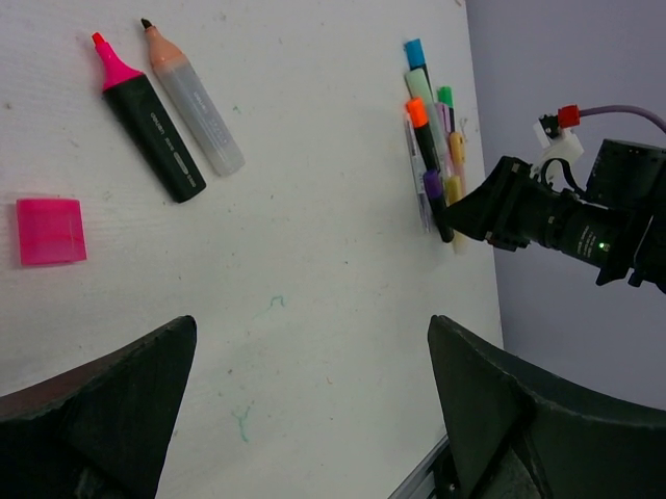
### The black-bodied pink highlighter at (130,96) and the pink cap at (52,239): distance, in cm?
Approximately 8.8 cm

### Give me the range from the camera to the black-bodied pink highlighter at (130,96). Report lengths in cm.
Approximately 22.0 cm

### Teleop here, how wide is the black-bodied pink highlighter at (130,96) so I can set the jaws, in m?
Approximately 0.024 m

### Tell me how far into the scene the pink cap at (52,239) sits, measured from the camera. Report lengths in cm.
Approximately 18.7 cm

